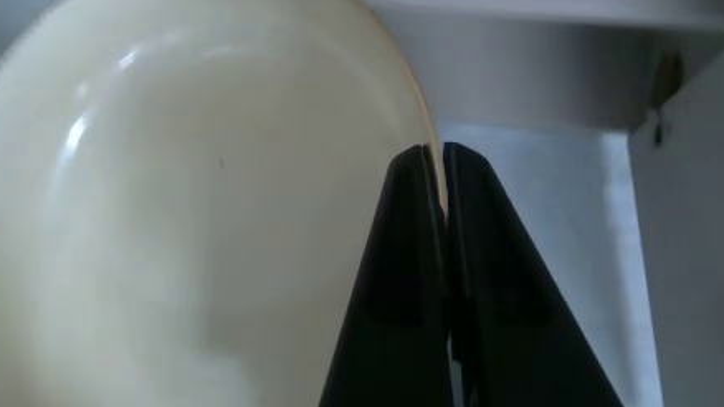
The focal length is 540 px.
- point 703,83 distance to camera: 459 mm.
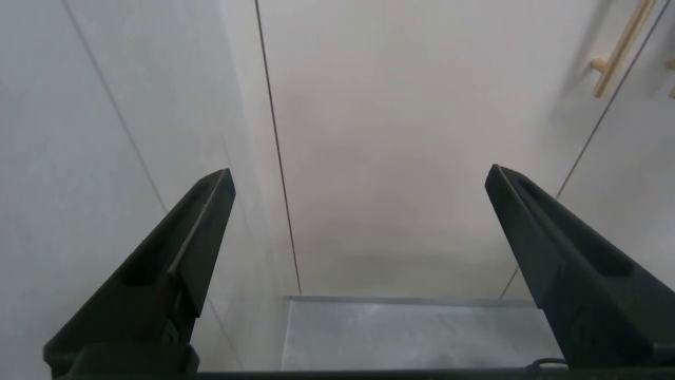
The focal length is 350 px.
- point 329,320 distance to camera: 761 mm.
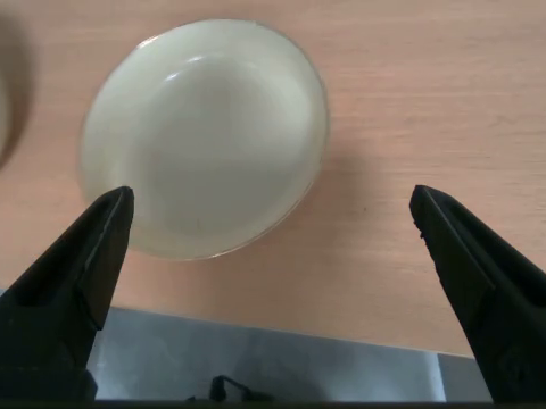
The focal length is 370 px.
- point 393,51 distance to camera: 228 mm.
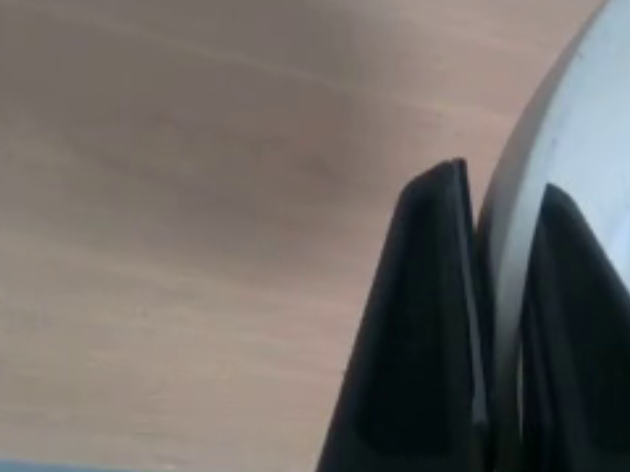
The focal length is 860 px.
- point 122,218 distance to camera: 301 mm.
